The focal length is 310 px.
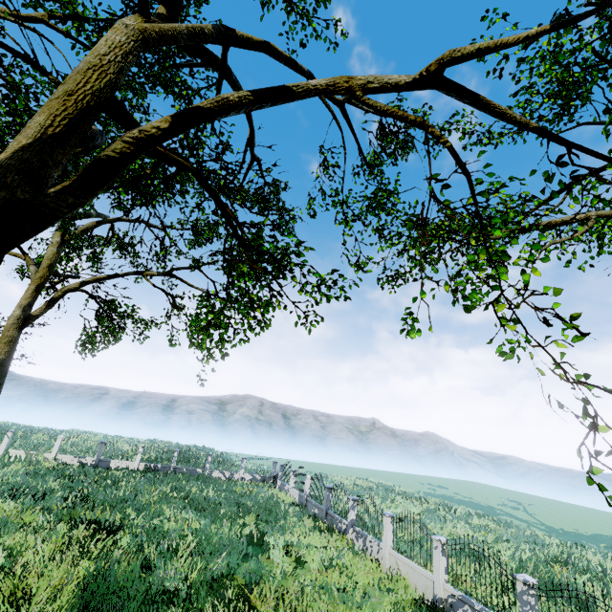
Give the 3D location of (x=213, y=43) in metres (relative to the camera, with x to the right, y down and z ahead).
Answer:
(-2.52, -7.16, 8.34)

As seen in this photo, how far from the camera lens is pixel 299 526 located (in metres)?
17.9

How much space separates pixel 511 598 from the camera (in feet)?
41.0

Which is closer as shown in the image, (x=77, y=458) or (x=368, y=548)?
(x=368, y=548)

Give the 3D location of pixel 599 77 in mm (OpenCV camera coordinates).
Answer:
(13065, -10167, 13641)

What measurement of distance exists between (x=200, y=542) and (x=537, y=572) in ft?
51.0

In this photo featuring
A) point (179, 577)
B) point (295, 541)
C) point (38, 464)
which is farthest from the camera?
point (38, 464)

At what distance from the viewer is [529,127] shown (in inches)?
224

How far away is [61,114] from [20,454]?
29928mm

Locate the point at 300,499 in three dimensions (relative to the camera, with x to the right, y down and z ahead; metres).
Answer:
(-0.40, 14.73, 23.28)

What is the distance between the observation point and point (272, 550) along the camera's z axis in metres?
13.3

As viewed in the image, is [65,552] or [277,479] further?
[277,479]

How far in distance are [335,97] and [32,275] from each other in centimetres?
2308

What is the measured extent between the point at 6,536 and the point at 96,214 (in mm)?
24713

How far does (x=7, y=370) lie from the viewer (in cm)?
1870

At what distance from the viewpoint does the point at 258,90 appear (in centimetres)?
568

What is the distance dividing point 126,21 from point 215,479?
95.3 feet

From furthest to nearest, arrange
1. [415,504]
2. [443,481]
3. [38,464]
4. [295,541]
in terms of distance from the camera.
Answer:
[443,481] > [415,504] > [38,464] > [295,541]

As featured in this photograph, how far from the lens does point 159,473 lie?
86.9 feet

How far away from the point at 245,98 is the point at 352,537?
19897mm

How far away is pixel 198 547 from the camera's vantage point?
42.8 feet

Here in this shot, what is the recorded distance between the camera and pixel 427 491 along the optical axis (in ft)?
149

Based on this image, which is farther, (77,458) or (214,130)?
(77,458)
